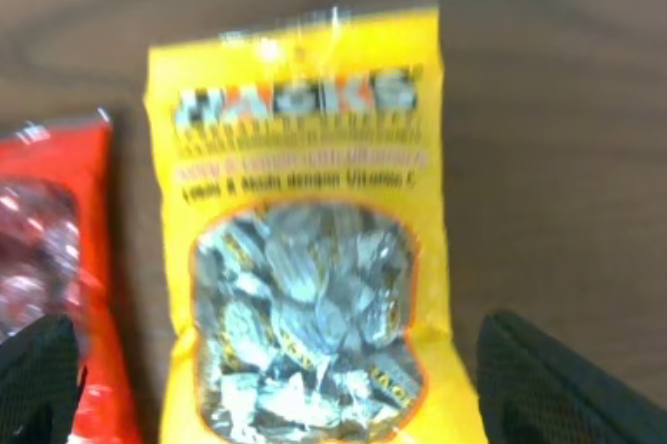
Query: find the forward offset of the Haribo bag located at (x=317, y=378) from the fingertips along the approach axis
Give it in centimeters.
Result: The forward offset of the Haribo bag located at (x=317, y=378) from the gripper's fingertips along the approach axis is 5.6 cm.
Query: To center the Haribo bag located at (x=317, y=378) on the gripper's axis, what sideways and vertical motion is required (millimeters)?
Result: To center the Haribo bag located at (x=317, y=378) on the tool axis, the gripper moves 15 mm to the right and 64 mm down.
